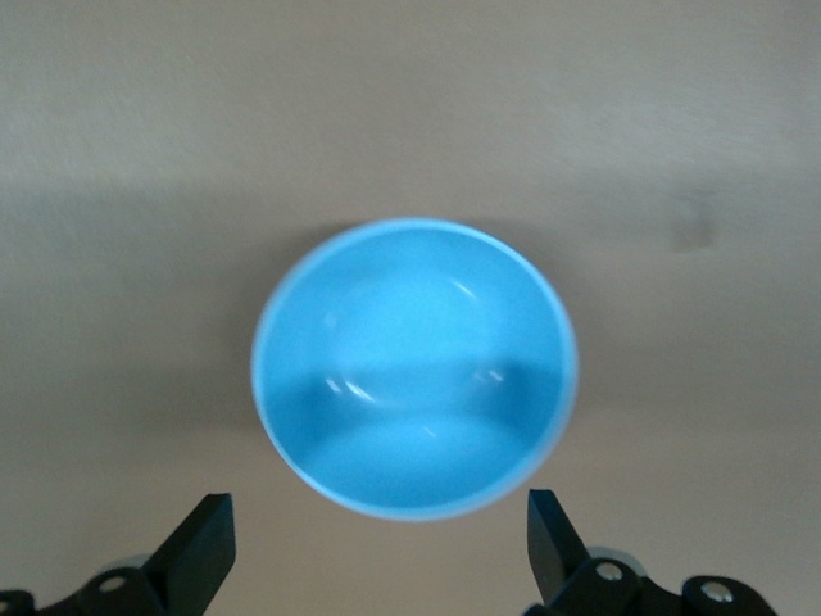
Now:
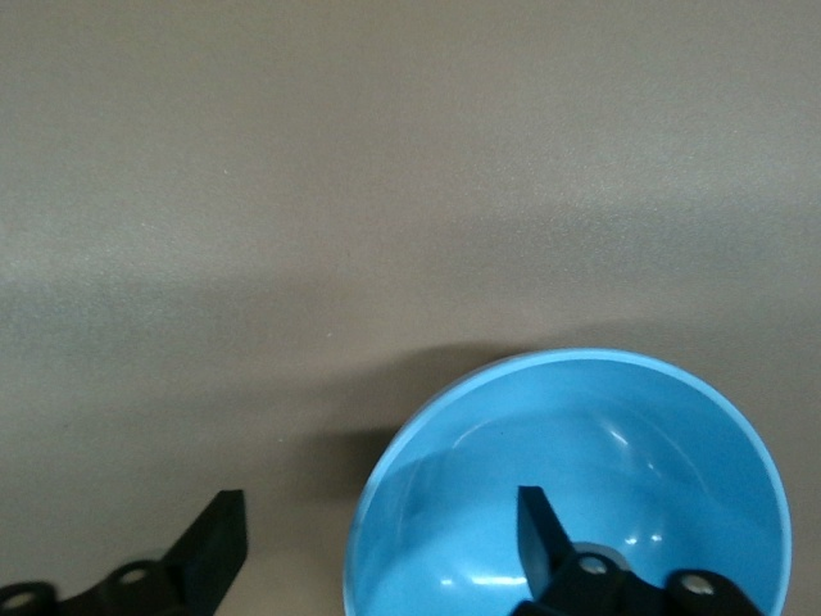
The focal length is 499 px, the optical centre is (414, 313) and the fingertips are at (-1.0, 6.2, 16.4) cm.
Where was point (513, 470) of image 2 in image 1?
[390, 315]
